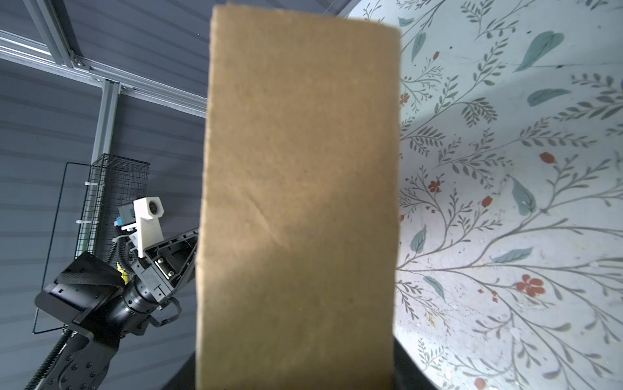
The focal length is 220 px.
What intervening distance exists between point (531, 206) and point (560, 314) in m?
0.075

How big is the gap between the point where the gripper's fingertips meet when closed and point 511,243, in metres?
0.204

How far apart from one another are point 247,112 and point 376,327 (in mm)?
61

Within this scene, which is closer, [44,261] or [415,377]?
[415,377]

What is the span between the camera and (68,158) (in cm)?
54.5

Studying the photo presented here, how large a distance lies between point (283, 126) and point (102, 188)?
72.2 cm

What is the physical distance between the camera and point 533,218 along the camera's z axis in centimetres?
17.7

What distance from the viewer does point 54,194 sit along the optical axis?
1.723 feet

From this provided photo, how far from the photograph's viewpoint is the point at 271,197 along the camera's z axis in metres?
0.054

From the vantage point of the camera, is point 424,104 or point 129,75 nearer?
point 424,104

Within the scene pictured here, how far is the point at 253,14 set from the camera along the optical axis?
0.175 feet

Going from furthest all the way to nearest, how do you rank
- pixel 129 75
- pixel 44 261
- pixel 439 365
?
pixel 129 75 > pixel 44 261 > pixel 439 365

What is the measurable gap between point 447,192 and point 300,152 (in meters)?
0.235

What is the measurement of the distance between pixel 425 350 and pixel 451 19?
0.339 metres

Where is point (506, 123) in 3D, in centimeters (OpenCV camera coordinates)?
(18.6, -5.6, 19.7)

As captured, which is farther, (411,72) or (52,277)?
(52,277)

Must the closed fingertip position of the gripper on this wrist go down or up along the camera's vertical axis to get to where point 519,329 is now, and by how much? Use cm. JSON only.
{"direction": "down", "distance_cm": 5.6}

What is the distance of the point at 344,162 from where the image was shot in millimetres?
55

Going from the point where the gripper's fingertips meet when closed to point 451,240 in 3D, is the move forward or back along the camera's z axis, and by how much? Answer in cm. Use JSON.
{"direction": "forward", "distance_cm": 12.8}

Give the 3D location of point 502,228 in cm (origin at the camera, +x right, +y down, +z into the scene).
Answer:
(17.8, 3.2, 19.2)

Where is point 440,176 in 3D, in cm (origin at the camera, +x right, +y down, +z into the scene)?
(15.3, -1.4, 23.7)

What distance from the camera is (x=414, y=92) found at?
271 millimetres

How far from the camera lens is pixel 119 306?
31.1 cm

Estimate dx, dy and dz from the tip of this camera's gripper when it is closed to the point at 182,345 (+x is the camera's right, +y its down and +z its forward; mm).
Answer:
(-348, 384, 555)

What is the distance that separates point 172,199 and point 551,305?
0.779 metres

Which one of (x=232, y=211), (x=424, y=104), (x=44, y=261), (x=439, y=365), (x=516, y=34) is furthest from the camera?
(x=44, y=261)

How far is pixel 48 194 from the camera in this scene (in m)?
0.519
